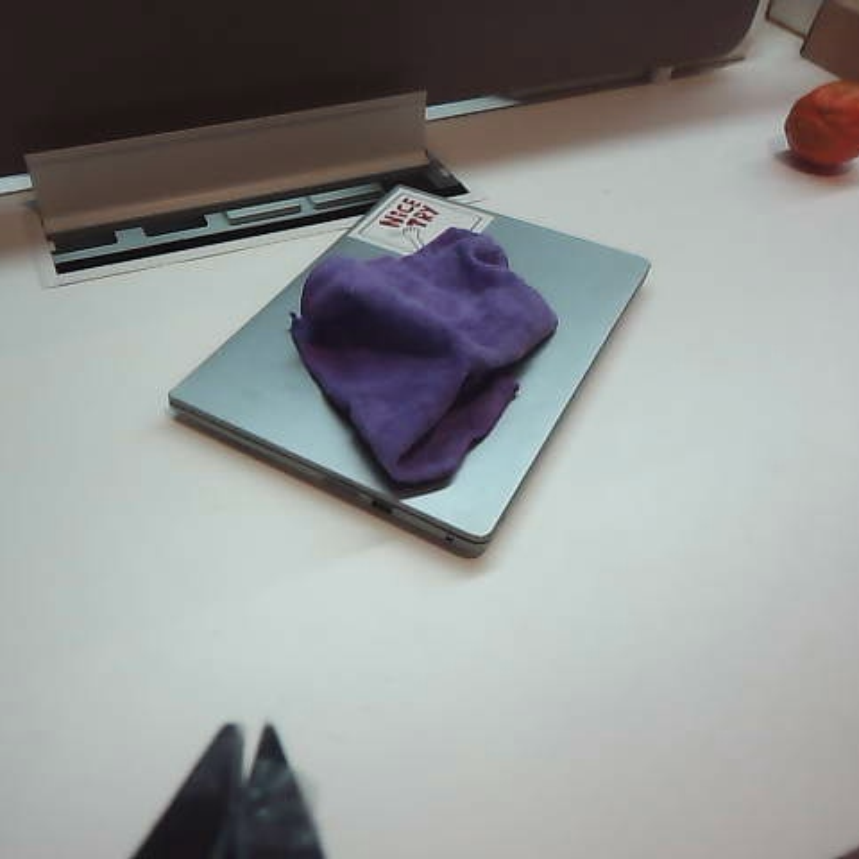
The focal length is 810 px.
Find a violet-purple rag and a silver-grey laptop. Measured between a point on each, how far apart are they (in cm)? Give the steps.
Violet-purple rag: at (410, 340), depth ≈ 50.1 cm
Silver-grey laptop: at (251, 392), depth ≈ 53.3 cm
Offset in the image plane ≈ 10.6 cm
Depth offset = 53.3 - 50.1 = 3.2 cm
Total distance = √(offset in the image plane² + depth offset²) = √(10.6² + 3.2²) = 11.1 cm
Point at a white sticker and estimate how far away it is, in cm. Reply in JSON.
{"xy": [403, 224], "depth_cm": 67.7}
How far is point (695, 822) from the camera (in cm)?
36.7
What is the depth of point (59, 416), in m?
0.544
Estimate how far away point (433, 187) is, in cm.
75.9
